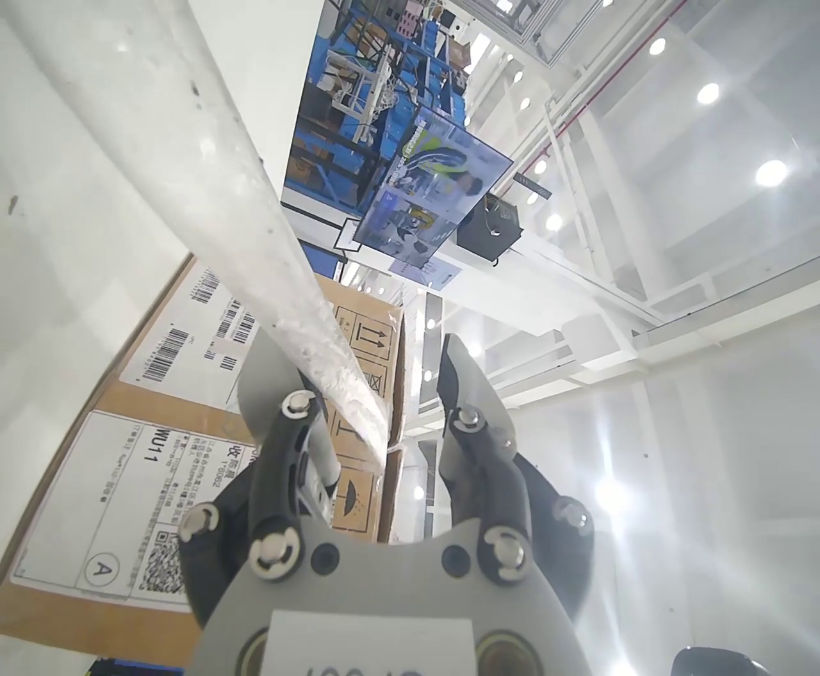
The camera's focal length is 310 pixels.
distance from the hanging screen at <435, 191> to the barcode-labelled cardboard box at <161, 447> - 9 feet
